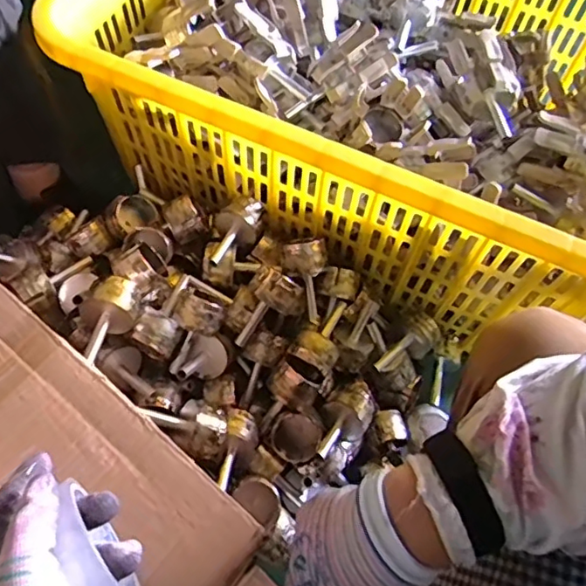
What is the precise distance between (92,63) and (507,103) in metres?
0.523

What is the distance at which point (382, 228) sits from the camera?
681mm

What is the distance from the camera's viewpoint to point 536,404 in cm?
37.2

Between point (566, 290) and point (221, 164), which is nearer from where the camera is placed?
point (566, 290)

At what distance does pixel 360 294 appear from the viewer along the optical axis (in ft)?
2.557

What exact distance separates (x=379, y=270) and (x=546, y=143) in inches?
10.62

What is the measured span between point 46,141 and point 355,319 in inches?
19.97

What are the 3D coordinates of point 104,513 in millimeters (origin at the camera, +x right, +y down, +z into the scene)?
(-119, 137, 374)

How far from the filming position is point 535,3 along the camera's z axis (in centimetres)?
83.9

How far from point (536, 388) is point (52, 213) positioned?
2.370 ft

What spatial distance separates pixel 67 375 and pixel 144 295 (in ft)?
0.615

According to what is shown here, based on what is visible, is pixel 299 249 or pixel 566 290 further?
pixel 299 249

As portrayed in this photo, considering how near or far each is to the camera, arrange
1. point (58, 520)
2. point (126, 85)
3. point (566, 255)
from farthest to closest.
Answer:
1. point (126, 85)
2. point (566, 255)
3. point (58, 520)

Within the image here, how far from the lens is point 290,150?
0.577 m

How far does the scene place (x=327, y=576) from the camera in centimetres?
38.8

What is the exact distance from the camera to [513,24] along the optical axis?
87.5 centimetres

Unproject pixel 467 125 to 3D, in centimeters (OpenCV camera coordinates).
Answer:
(24.2, -23.3, 75.7)

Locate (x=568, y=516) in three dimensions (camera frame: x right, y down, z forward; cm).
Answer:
(15.9, 12.7, 34.2)

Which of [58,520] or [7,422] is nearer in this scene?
[58,520]

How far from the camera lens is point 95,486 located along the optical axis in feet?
1.540

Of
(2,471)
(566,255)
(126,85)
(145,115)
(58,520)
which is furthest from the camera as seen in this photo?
(145,115)

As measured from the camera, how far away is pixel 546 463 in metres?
0.352

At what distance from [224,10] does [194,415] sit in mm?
537
